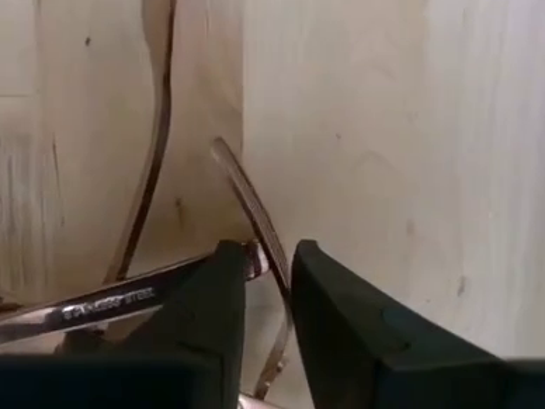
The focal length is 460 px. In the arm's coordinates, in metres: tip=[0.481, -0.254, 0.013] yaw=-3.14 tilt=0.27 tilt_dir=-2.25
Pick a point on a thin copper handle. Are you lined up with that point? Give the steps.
Thin copper handle: pixel (256, 208)
Going straight down, the gripper lands at: (256, 252)
Gap right in the picture ~ 0.000 m
Gap up in the picture ~ 0.011 m
Picture right, in the arm's axes = (cos(yaw), sin(yaw)) = (cos(-3.14), sin(-3.14)) = (-1.000, -0.002)
Picture up, in the arm's axes = (-sin(yaw), cos(yaw)) = (0.002, -1.000)
Move = gap right * picture right + gap up * picture up = 0.000 * (-1.000, -0.002) + 0.011 * (0.002, -1.000) = (0.000, -0.011) m
Goal = tip + move = (0.481, -0.254) + (0.000, -0.011) = (0.481, -0.265) m
Distance to move = sqrt(0.000**2 + (-0.011)**2) = 0.011 m
Lined up (within 0.02 m)? 0.011 < 0.02, so yes
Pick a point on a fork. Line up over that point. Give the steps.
Fork: pixel (163, 108)
Going straight down, the gripper lands at: (256, 252)
Gap right in the picture ~ -0.024 m
Gap up in the picture ~ 0.036 m
Picture right, in the arm's axes = (cos(yaw), sin(yaw)) = (cos(-3.14), sin(-3.14)) = (-1.000, -0.002)
Picture up, in the arm's axes = (-sin(yaw), cos(yaw)) = (0.002, -1.000)
Move = gap right * picture right + gap up * picture up = -0.024 * (-1.000, -0.002) + 0.036 * (0.002, -1.000) = (0.024, -0.036) m
Goal = tip + move = (0.481, -0.254) + (0.024, -0.036) = (0.505, -0.290) m
Distance to move = sqrt(0.024**2 + (-0.036)**2) = 0.043 m
Already lined up (within 0.02 m)? 0.043 >= 0.02, so no
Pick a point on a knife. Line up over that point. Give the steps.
Knife: pixel (86, 308)
Going straight down, the gripper lands at: (256, 252)
Gap right in the picture ~ -0.043 m
Gap up in the picture ~ -0.011 m
Picture right, in the arm's axes = (cos(yaw), sin(yaw)) = (cos(-3.14), sin(-3.14)) = (-1.000, -0.002)
Picture up, in the arm's axes = (-sin(yaw), cos(yaw)) = (0.002, -1.000)
Move = gap right * picture right + gap up * picture up = -0.043 * (-1.000, -0.002) + (-0.011) * (0.002, -1.000) = (0.043, 0.011) m
Goal = tip + move = (0.481, -0.254) + (0.043, 0.011) = (0.524, -0.243) m
Distance to move = sqrt(0.043**2 + 0.011**2) = 0.044 m
Already lined up (within 0.02 m)? 0.044 >= 0.02, so no
